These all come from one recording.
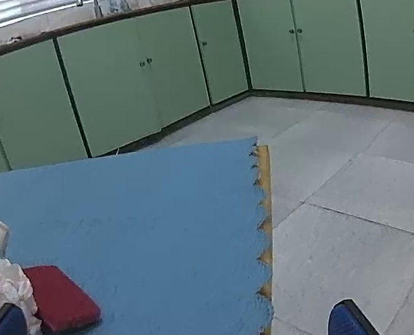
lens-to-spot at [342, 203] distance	1210 mm
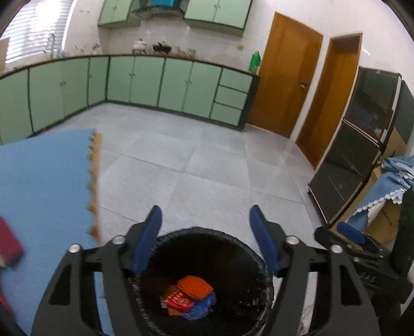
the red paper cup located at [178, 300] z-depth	369 mm
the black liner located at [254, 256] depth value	360 mm
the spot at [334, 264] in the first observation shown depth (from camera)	946 mm
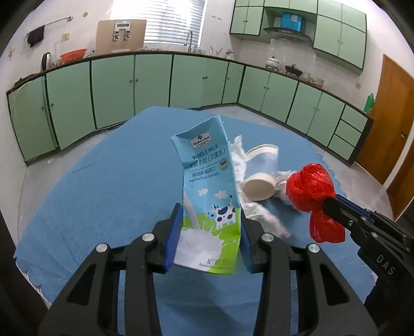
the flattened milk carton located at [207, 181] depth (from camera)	113 mm
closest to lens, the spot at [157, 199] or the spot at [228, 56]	the spot at [157, 199]
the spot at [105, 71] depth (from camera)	941 mm
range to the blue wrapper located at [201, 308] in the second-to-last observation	363 mm
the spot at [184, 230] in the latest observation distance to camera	106 mm
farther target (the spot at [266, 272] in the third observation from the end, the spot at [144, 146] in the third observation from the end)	the spot at [144, 146] in the third observation from the end
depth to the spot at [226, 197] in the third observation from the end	347 mm
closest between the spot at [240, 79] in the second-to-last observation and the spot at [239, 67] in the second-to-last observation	the spot at [240, 79] in the second-to-last observation
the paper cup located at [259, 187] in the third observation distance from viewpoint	195 mm
